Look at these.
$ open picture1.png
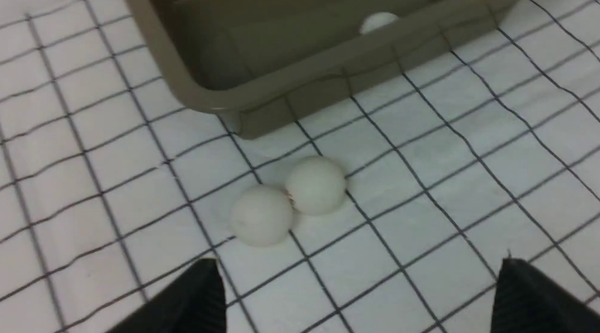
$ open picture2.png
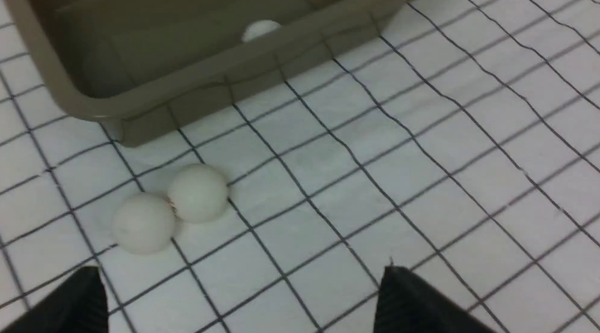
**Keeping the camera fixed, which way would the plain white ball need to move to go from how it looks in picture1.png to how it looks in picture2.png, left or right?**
Left

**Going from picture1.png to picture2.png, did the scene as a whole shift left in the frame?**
Yes

